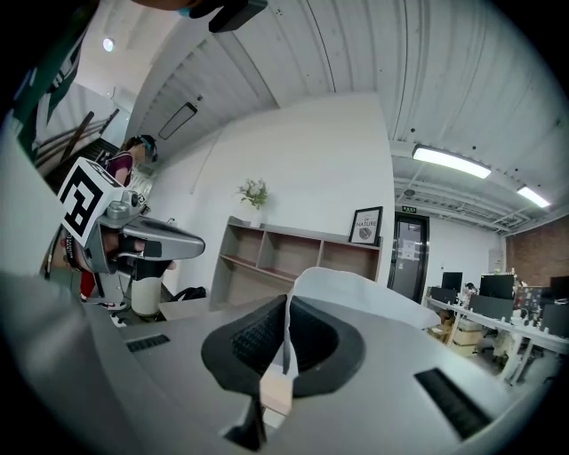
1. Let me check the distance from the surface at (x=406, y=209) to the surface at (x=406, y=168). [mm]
924 millimeters
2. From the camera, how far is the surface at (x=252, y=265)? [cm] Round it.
74 centimeters
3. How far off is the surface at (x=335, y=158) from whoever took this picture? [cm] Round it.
82 centimeters
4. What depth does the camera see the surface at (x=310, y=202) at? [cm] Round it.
82 centimeters
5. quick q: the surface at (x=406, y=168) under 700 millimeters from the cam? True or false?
false
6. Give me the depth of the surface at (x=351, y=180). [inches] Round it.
29 inches
